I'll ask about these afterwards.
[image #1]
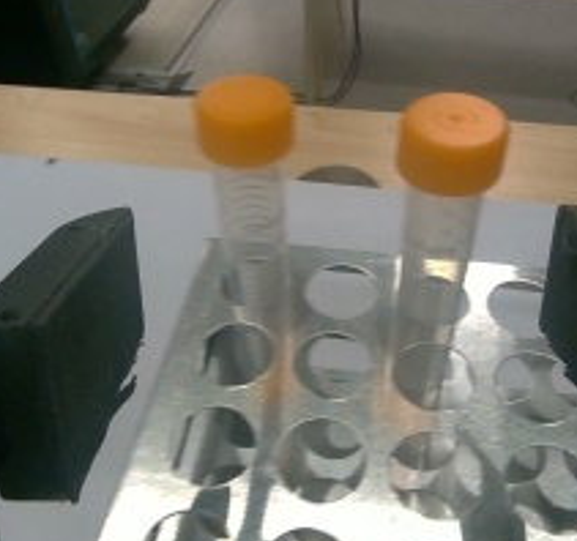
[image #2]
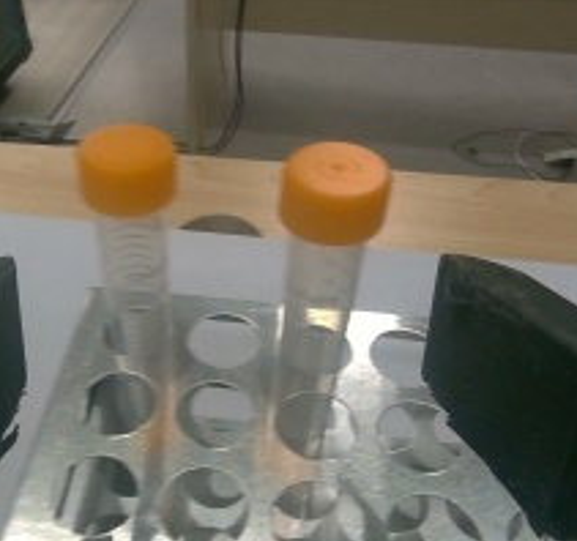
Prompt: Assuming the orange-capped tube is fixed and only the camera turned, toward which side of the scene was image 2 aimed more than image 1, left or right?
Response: right

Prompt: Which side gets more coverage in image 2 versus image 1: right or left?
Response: right

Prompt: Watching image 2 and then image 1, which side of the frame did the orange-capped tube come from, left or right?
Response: left

